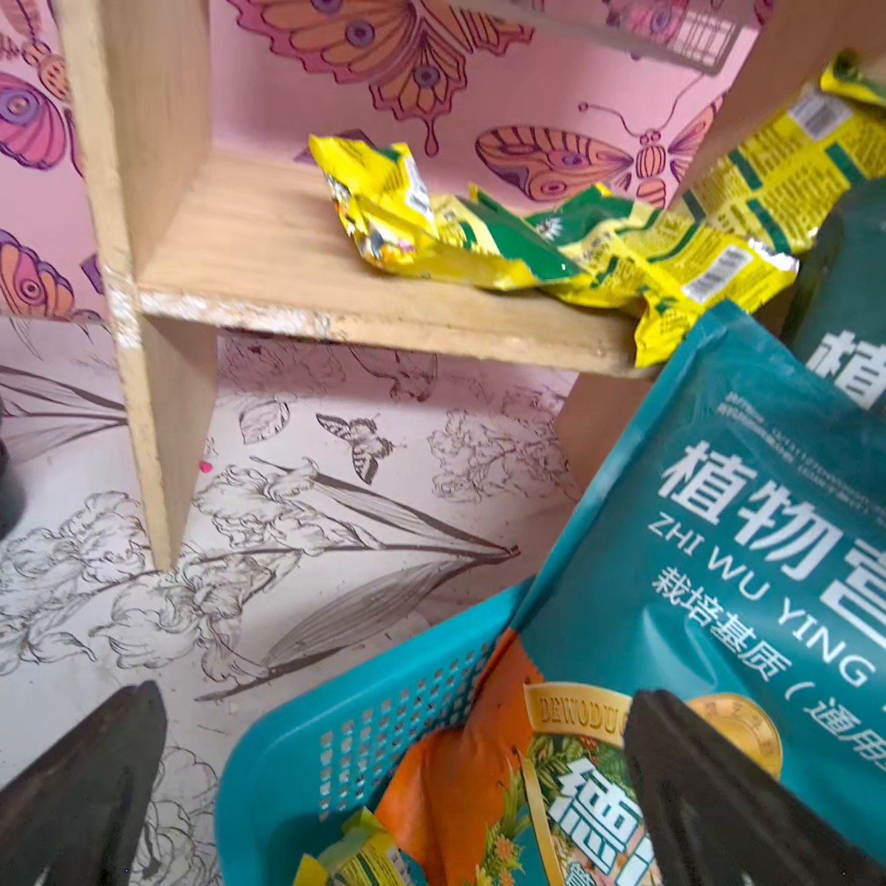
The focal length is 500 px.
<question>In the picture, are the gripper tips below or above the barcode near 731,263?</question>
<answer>Below.</answer>
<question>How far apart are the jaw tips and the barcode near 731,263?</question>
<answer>About 29 cm.</answer>
